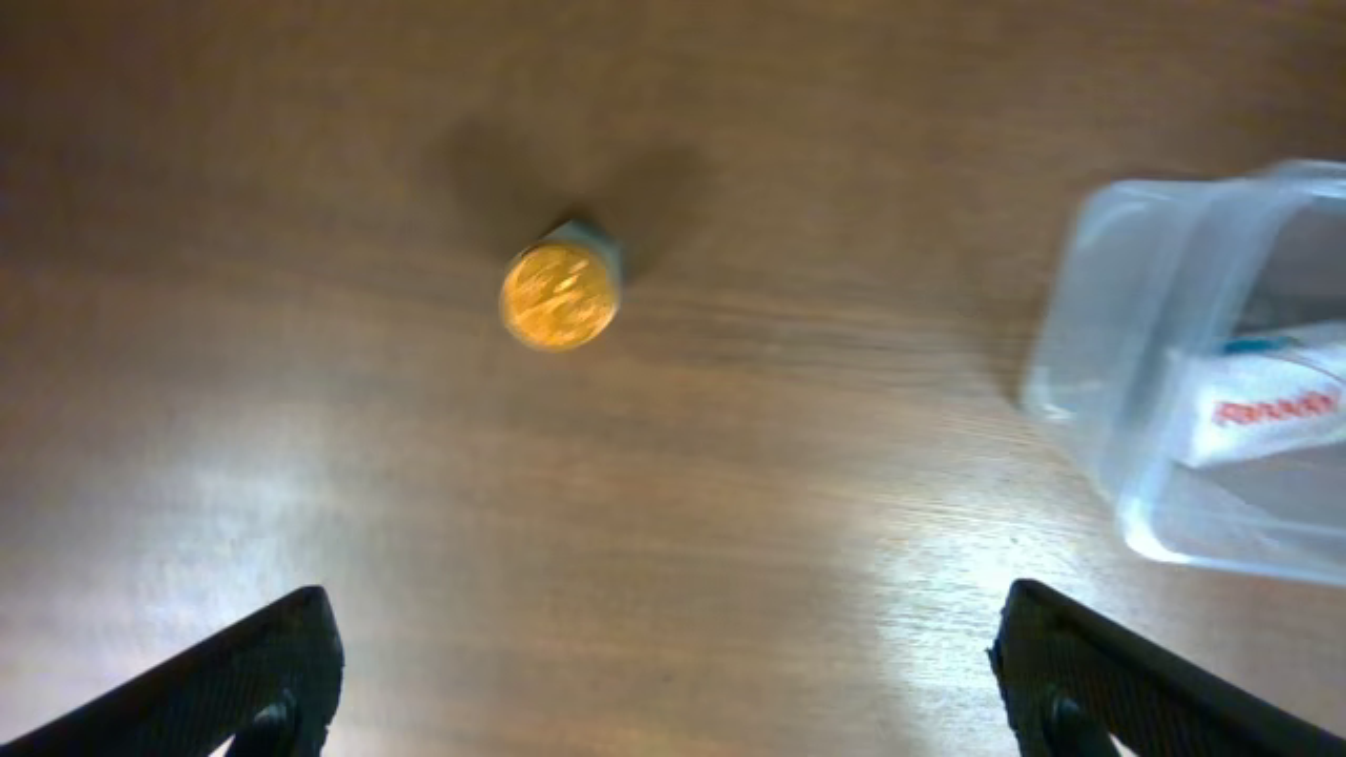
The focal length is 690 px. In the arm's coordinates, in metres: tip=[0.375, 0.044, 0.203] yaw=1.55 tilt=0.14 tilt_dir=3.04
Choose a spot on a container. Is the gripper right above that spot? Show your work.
Container: pixel (1204, 263)
Spot straight below the gripper: (668, 302)
Gap right in the image: about 0.162 m
Gap up in the image: about 0.033 m
Image right, in the arm's axes = (cos(yaw), sin(yaw)) = (cos(1.55), sin(1.55)) = (0.021, 1.000)
Image up, in the arm's axes = (-sin(yaw), cos(yaw)) = (-1.000, 0.021)
Move = gap right * image right + gap up * image up = 0.162 * (0.021, 1.000) + 0.033 * (-1.000, 0.021) = (-0.030, 0.163) m
Goal = tip + move = (0.375, 0.044) + (-0.030, 0.163) = (0.345, 0.207) m
Length of the move = sqrt((-0.030)^2 + 0.163^2) = 0.166 m
Lined up (within 0.02 m)? 0.166 >= 0.02, so no
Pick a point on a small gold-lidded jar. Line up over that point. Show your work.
Small gold-lidded jar: pixel (562, 280)
Spot straight below the gripper: (668, 302)
Gap right in the image: about -0.038 m
Gap up in the image: about 0.018 m
Image right, in the arm's axes = (cos(yaw), sin(yaw)) = (cos(1.55), sin(1.55)) = (0.021, 1.000)
Image up, in the arm's axes = (-sin(yaw), cos(yaw)) = (-1.000, 0.021)
Move = gap right * image right + gap up * image up = -0.038 * (0.021, 1.000) + 0.018 * (-1.000, 0.021) = (-0.019, -0.038) m
Goal = tip + move = (0.375, 0.044) + (-0.019, -0.038) = (0.356, 0.006) m
Length of the move = sqrt((-0.019)^2 + (-0.038)^2) = 0.042 m
Lined up before the move (within 0.02 m)? 0.042 >= 0.02, so no
